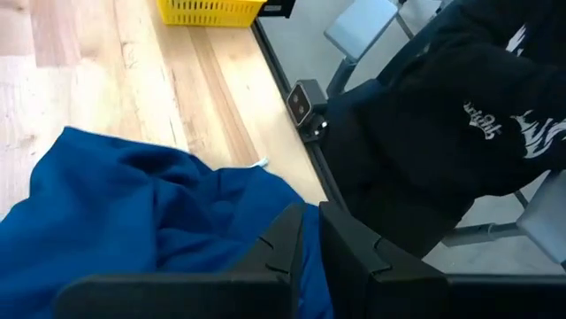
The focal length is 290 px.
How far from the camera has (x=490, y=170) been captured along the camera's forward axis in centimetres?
52.8

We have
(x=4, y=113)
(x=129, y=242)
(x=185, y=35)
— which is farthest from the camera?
(x=185, y=35)

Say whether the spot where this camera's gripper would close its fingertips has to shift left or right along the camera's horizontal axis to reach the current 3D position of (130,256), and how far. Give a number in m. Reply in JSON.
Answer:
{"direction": "left", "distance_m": 0.122}

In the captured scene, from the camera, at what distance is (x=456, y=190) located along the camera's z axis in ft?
1.94

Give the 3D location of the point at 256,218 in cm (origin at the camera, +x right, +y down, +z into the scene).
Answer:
(-2.8, 5.5, 28.3)

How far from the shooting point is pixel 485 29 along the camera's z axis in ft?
1.58

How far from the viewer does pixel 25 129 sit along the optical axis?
29.3 centimetres

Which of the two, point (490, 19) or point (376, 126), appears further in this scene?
point (376, 126)

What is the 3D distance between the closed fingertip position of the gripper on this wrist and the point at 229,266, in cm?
17.0

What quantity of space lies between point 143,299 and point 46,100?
1.251 feet

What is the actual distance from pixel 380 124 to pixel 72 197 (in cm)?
58.4

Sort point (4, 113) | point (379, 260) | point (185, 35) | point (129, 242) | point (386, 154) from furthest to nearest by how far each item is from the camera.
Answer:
point (386, 154)
point (185, 35)
point (4, 113)
point (129, 242)
point (379, 260)

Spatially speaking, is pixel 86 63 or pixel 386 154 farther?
pixel 386 154

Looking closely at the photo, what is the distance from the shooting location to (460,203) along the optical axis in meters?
0.64

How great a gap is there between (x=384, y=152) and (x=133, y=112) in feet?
1.69

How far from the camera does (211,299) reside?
1.38 inches

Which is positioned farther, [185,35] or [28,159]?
[185,35]

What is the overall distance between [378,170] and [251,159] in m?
0.43

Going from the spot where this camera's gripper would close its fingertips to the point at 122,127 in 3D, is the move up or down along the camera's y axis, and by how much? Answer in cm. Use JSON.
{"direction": "up", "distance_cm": 5.9}

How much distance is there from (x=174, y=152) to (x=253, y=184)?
0.08 meters

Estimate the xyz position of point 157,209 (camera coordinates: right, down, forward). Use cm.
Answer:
(-10.5, 3.9, 23.5)

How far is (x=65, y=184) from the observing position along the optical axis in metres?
0.22

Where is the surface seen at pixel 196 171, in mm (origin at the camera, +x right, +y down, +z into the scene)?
(-87, 9, 279)

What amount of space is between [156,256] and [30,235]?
8.2 centimetres

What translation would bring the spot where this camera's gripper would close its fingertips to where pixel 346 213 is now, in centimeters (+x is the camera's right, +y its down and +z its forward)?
(1.0, -0.2, -1.7)

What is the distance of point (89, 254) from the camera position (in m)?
0.20

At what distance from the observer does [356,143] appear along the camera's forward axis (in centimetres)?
69.1
